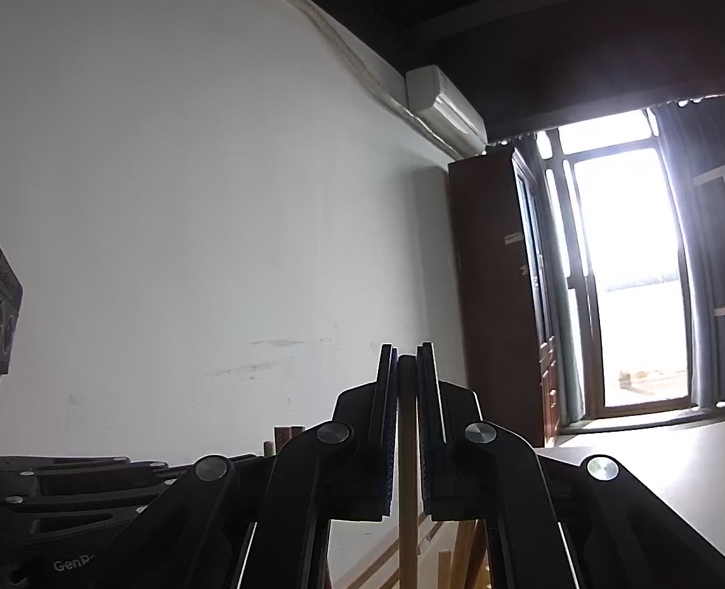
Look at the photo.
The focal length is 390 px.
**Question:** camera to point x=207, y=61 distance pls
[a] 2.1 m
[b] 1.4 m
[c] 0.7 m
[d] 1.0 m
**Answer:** d

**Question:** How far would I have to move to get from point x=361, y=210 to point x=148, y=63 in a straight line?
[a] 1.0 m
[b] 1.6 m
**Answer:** a

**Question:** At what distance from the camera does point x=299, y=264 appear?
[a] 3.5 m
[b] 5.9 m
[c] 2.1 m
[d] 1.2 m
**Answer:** d

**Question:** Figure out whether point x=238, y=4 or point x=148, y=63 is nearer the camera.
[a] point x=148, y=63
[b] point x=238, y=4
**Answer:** a

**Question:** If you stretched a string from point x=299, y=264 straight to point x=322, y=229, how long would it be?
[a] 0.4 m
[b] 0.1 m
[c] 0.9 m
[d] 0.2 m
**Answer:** d

